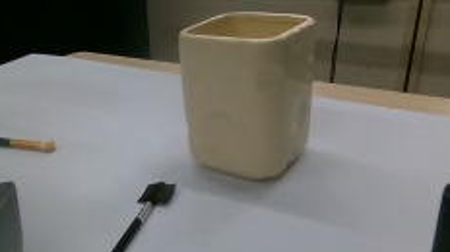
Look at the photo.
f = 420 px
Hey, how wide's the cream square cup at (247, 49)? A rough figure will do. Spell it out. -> ten centimetres
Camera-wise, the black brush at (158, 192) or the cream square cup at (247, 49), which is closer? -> the cream square cup
